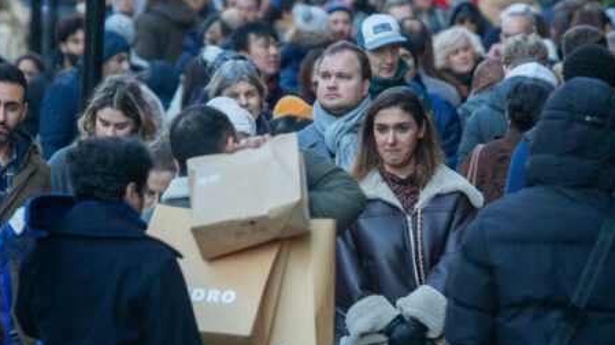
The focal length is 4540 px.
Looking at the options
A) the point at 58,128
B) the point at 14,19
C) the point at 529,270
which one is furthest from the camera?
the point at 14,19

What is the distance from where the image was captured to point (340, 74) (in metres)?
19.2

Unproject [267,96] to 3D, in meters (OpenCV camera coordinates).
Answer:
(-0.22, -0.42, 25.31)

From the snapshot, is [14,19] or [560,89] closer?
[560,89]

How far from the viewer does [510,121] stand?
63.4 ft

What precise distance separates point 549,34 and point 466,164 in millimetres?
9899

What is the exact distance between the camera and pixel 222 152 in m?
14.2

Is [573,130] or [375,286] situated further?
[375,286]

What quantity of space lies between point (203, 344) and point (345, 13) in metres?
17.4

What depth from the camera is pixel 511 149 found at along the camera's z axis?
19.2 m

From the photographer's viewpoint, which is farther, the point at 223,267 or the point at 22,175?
the point at 22,175

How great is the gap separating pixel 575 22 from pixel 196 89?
386cm

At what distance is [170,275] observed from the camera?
40.3 ft

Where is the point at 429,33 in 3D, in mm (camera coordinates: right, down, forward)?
(710, -810, 26446)

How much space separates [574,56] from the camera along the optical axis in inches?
719

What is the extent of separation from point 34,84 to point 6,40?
8.74 m

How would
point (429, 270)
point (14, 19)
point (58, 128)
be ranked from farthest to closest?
point (14, 19), point (58, 128), point (429, 270)

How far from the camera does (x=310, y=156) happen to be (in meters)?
15.0

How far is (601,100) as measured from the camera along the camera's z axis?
12305 mm

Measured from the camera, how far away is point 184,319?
12317mm

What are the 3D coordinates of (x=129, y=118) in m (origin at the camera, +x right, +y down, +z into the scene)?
(-0.70, -0.21, 17.76)

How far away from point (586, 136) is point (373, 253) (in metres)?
3.64

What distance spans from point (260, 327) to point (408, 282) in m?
2.35
